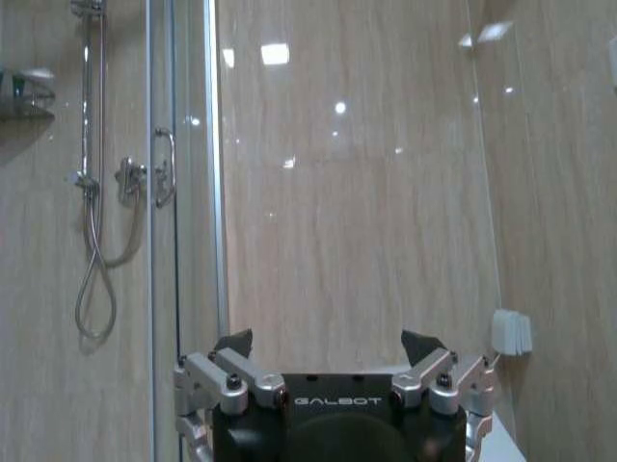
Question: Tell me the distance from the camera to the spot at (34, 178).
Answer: Approx. 125 cm.

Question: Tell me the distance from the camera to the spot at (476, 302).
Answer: Approx. 127 cm.

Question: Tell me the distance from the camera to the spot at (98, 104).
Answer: Approx. 129 cm.

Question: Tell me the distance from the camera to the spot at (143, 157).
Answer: Approx. 127 cm.

